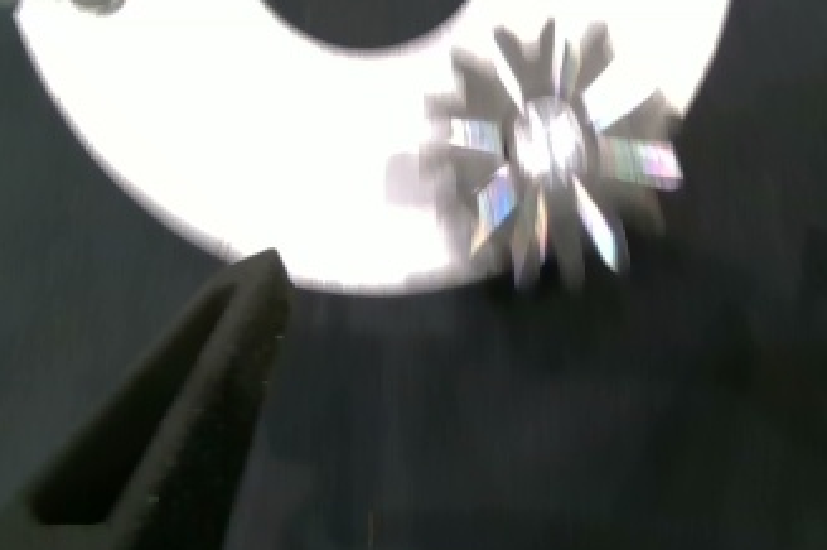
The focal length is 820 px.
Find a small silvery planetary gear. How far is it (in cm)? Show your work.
Position in the image: (555, 150)
Edge pixels: (462, 190), (666, 105)
Apparent size = √((666 - 462)² + (190 - 105)²) = 221 px
True size ≈ 3.9 cm
Depth = focal length × true size / apparent size = 820 × 3.9 / 221 = 14.5 cm
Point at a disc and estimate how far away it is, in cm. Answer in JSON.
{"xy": [253, 124], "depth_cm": 16.2}
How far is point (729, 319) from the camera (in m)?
0.175
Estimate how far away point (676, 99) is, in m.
0.163
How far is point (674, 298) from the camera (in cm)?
17.4
